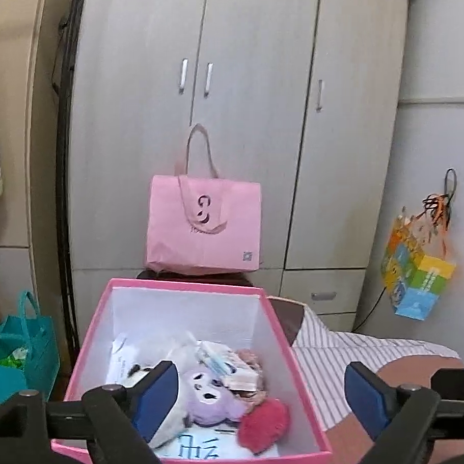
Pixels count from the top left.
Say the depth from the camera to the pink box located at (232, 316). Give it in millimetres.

508 millimetres

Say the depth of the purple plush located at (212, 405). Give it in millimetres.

389 millimetres

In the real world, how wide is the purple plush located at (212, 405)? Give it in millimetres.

65 millimetres

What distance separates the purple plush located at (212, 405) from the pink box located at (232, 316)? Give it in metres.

0.148 metres

